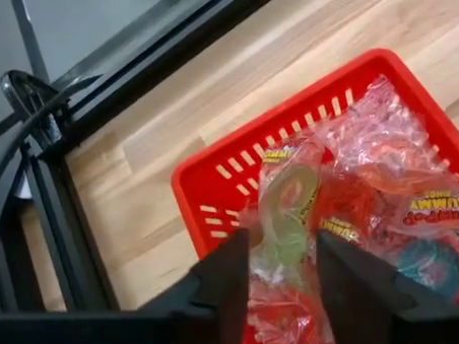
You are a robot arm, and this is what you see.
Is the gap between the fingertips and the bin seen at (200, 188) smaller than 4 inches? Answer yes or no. Yes
